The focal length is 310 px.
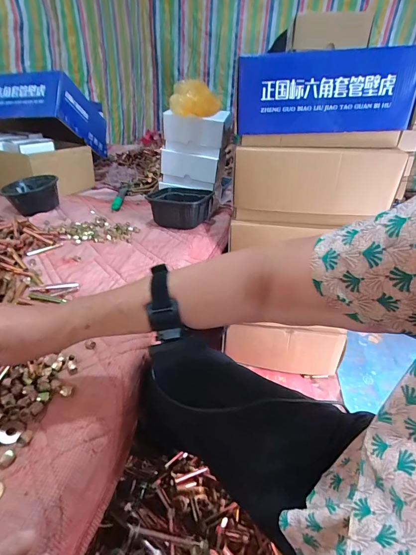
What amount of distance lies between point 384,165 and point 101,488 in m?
0.804

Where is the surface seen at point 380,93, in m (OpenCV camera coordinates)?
(0.372, -0.396, 0.660)

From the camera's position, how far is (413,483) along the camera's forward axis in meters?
0.221

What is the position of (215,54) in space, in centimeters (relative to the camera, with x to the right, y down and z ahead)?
(5.5, -158.9, 217.5)

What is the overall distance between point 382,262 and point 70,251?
0.663 metres

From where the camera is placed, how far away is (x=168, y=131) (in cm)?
86.9

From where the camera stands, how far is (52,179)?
93.1cm

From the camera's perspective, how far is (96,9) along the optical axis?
1.567 meters

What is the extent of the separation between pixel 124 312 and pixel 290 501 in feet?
0.977

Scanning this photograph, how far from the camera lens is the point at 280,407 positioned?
0.411 metres

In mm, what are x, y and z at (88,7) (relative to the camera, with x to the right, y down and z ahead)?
(-581, -1316, 1489)

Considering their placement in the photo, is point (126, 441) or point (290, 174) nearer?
point (126, 441)

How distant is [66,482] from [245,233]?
651 millimetres

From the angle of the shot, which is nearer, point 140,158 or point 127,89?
point 140,158

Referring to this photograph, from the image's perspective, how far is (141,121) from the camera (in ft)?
7.430

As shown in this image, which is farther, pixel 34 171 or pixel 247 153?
pixel 34 171

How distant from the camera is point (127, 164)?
60.30 inches

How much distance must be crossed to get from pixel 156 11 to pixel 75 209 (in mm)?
1817

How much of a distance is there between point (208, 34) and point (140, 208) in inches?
73.75

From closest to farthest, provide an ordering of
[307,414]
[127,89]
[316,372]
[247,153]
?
1. [307,414]
2. [247,153]
3. [316,372]
4. [127,89]

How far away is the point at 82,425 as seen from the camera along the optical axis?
35.9 cm

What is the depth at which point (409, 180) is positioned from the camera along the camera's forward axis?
2.275 metres

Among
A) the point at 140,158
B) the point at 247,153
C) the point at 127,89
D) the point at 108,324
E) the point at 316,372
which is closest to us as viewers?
the point at 108,324
